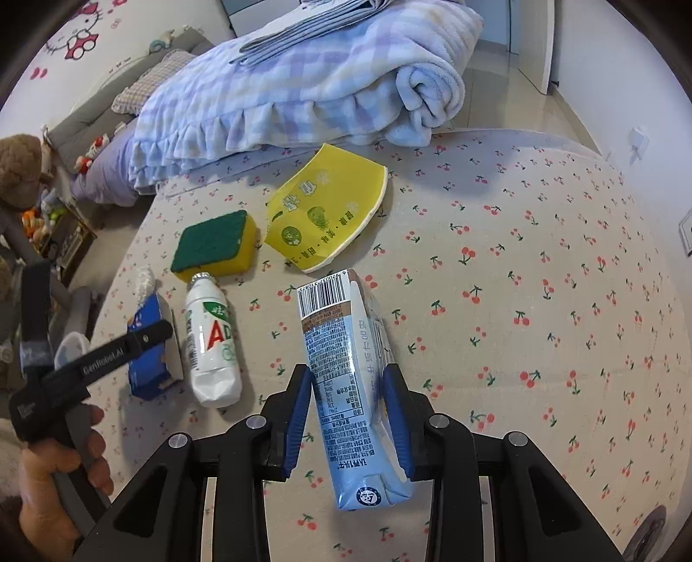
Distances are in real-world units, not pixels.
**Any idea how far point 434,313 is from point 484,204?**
12.9 cm

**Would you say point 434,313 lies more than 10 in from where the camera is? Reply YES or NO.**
NO

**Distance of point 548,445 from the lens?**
12.7 cm

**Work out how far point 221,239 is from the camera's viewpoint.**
22.5 cm

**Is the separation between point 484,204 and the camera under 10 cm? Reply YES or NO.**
NO

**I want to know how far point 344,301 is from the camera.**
12.5 cm

